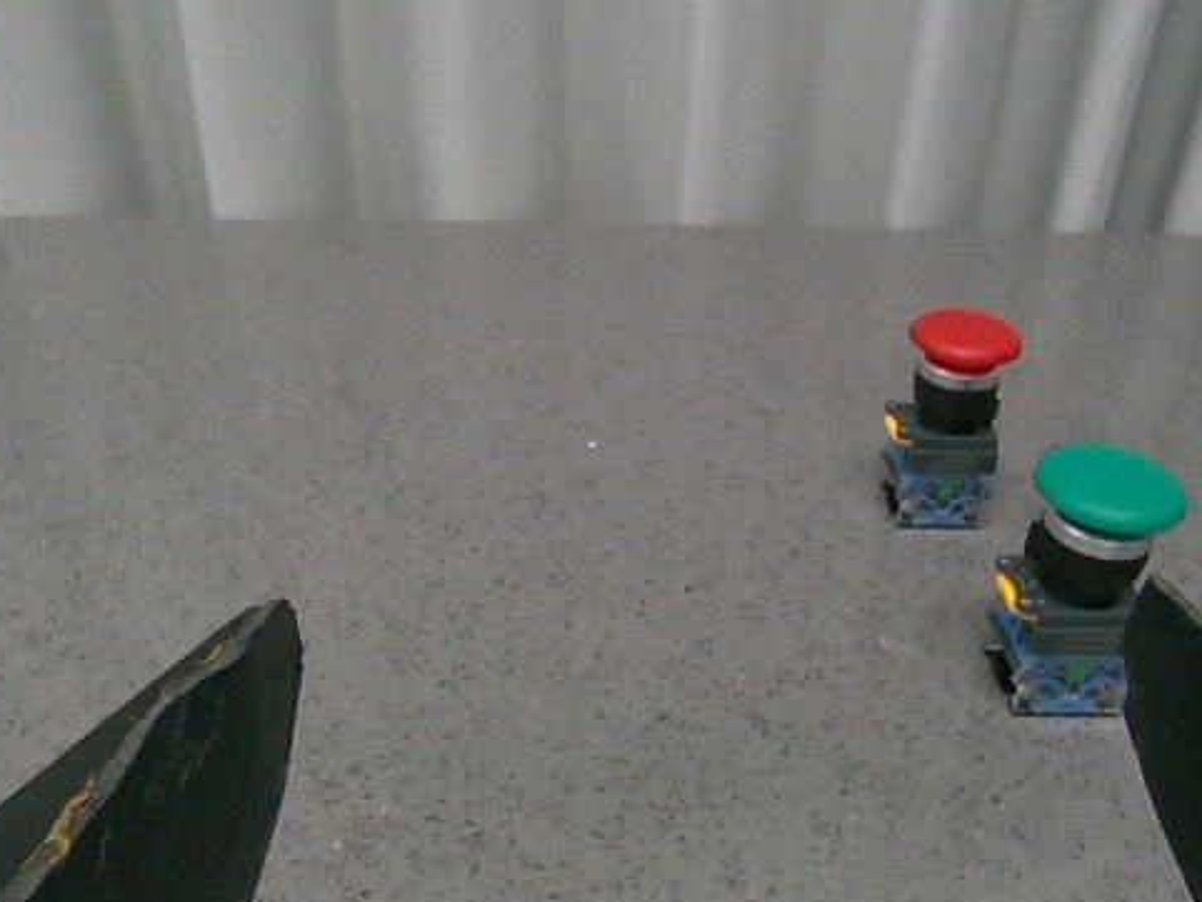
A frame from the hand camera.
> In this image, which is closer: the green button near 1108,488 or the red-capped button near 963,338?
green button
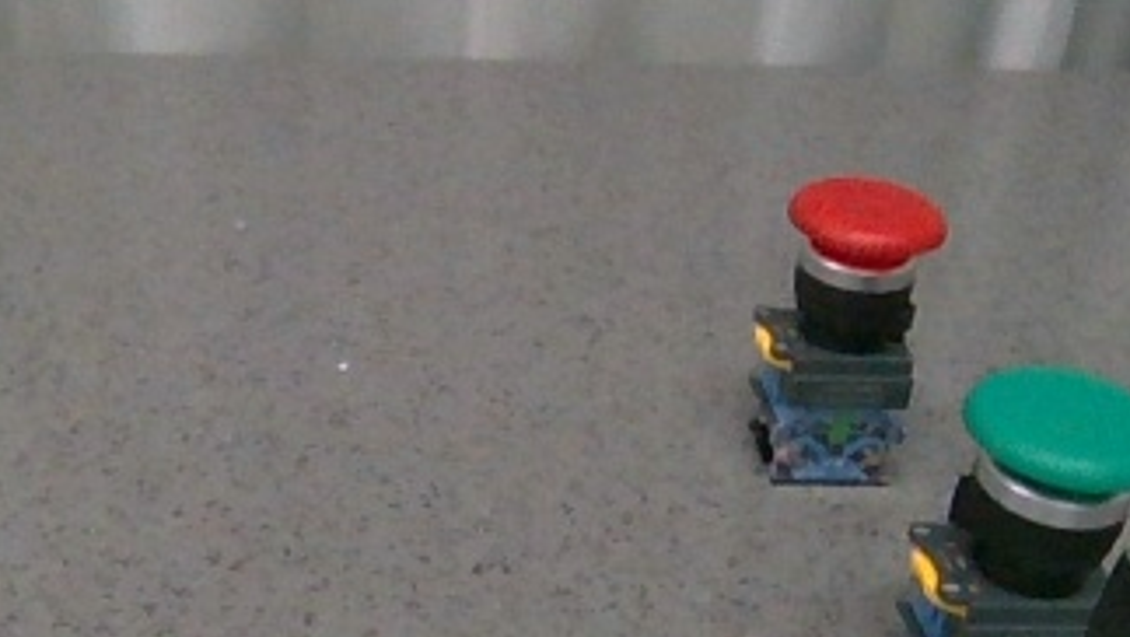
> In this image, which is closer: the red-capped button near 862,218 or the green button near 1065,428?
green button
